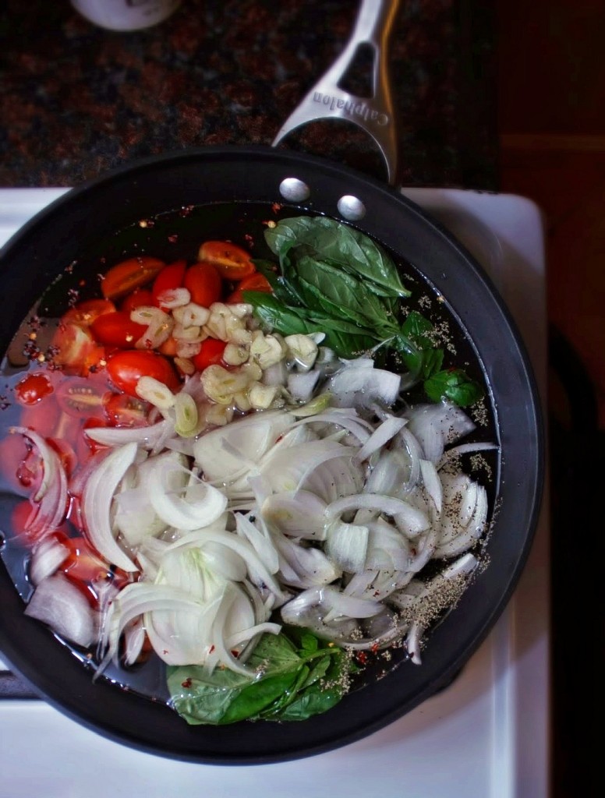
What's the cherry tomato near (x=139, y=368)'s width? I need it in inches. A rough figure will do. 1 in
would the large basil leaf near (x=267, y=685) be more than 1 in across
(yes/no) yes
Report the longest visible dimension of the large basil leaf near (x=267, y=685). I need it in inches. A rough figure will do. 4 in
